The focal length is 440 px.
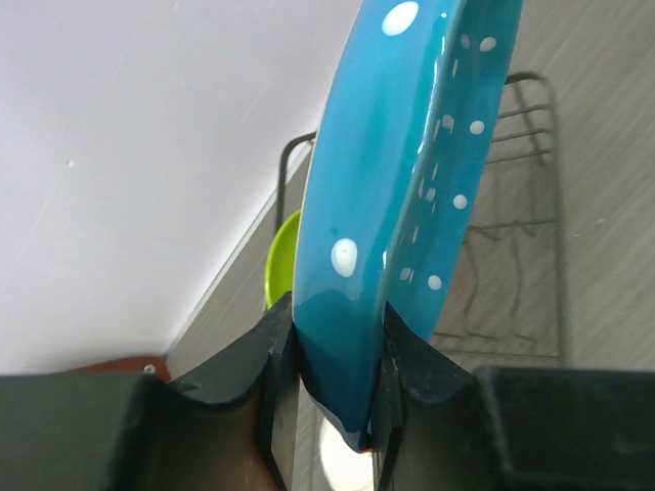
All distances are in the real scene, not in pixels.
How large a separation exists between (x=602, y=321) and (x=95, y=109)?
494mm

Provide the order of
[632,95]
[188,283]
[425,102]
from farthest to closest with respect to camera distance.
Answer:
1. [188,283]
2. [632,95]
3. [425,102]

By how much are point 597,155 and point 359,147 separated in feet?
1.106

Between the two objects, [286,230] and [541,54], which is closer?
[286,230]

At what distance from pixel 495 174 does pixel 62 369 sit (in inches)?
24.32

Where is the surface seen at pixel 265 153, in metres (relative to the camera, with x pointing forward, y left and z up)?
(0.575, 0.079, 0.118)

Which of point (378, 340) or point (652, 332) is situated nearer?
point (378, 340)

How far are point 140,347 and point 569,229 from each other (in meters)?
0.599

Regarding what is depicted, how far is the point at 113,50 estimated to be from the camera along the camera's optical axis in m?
0.419

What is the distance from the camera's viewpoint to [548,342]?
353 millimetres

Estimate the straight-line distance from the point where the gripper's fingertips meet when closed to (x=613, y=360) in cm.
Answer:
28.3

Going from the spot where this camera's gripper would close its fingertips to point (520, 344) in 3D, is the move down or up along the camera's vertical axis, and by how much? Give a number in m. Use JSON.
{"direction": "down", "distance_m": 0.064}

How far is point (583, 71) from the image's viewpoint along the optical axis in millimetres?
378

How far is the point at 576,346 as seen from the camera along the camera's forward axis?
340mm

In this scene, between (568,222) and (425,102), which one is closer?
(425,102)

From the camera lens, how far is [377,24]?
0.104 m

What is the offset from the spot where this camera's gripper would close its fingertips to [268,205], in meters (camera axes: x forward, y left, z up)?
(0.456, 0.081, 0.074)

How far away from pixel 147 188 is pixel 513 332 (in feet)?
1.384

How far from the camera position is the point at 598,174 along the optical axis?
355 millimetres

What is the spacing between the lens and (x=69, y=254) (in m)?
0.522

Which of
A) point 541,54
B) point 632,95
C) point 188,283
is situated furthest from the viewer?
point 188,283

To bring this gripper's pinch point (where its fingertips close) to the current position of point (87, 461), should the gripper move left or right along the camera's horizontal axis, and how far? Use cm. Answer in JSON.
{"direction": "left", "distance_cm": 1.8}

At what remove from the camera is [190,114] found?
0.492m

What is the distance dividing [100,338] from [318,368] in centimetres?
60.5

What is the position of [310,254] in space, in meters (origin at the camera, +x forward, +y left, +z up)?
(0.112, 0.004, -0.002)

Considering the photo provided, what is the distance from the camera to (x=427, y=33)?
97 mm

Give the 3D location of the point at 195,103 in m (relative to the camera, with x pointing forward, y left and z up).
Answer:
(0.490, 0.144, 0.156)
